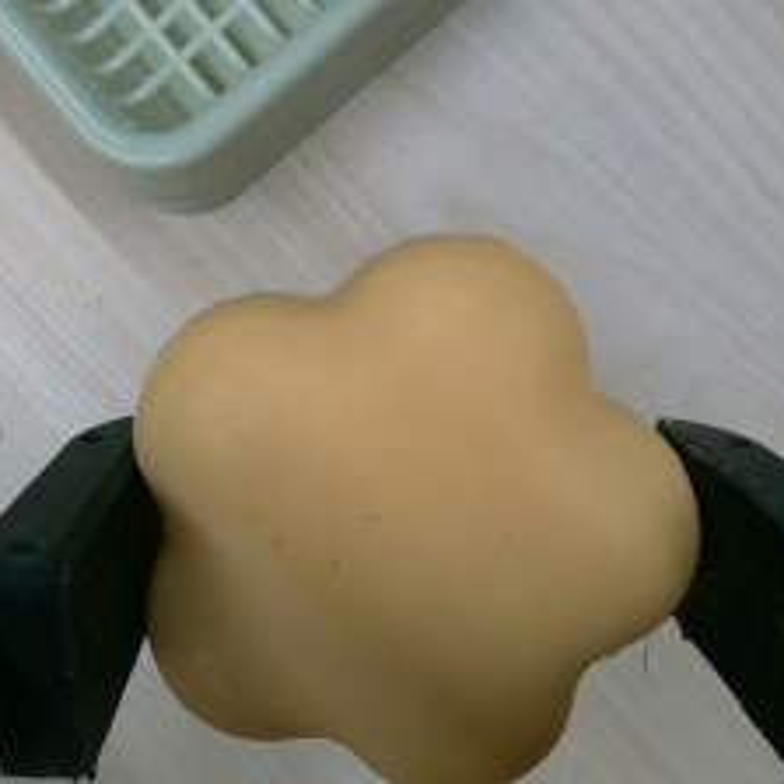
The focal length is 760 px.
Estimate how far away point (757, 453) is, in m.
0.086
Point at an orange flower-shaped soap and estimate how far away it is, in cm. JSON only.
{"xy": [428, 509], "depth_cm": 6.8}
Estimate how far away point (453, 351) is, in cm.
6.9
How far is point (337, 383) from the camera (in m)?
0.069
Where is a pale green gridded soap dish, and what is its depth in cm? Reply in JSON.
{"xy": [194, 85], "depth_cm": 16.6}
